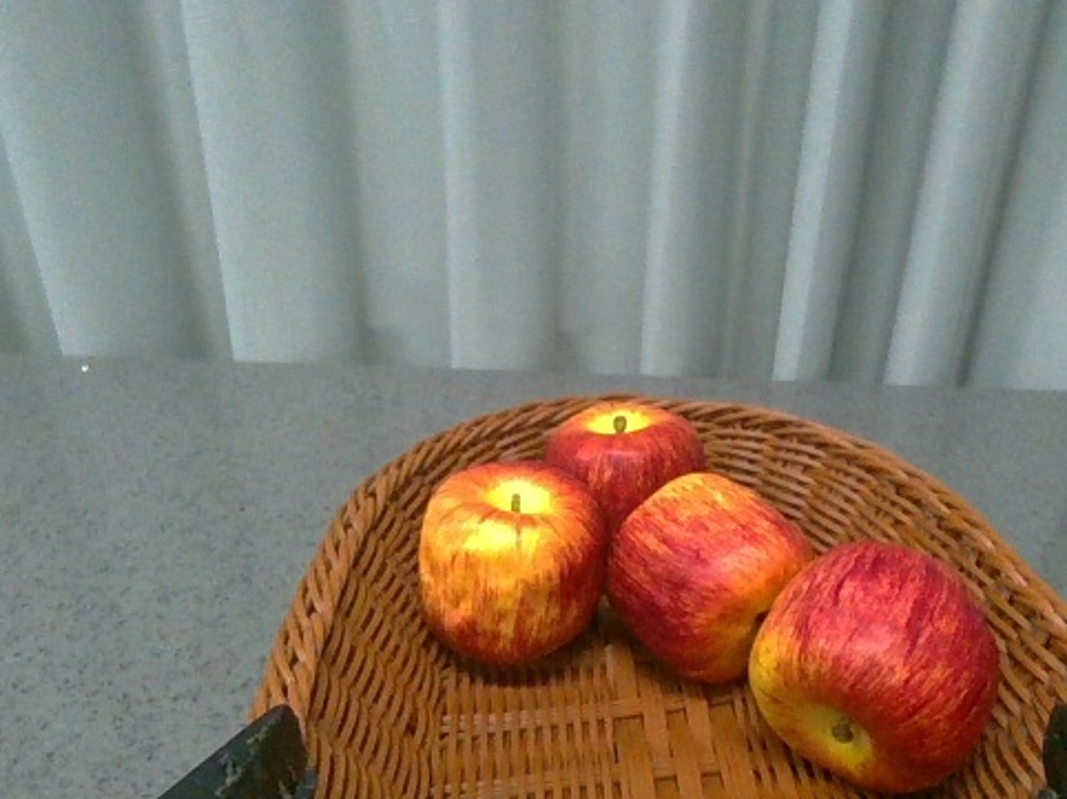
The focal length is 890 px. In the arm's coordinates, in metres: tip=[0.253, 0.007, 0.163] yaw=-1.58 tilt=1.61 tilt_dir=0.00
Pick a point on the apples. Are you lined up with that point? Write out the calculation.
Apples: at (882, 662)
Going straight down, the gripper lands: below the picture
Error right in the picture ≈ 0.073 m
Error up in the picture ≈ 0.113 m
Picture right, in the arm's axes = (cos(yaw), sin(yaw)) = (cos(-1.58), sin(-1.58)) = (-0.009, -1.000)
Picture up, in the arm's axes = (-sin(yaw), cos(yaw)) = (1.000, -0.009)
Move = error right × picture right + error up × picture up = 0.073 × (-0.009, -1.000) + 0.113 × (1.000, -0.009) = (0.112, -0.074) m
New position = tip + move = (0.253, 0.007) + (0.112, -0.074) = (0.365, -0.067) m
Length of the move = √(0.112² + (-0.074)²) = 0.134 m
Lined up (within 0.02 m)? 0.134 ≥ 0.02, so no
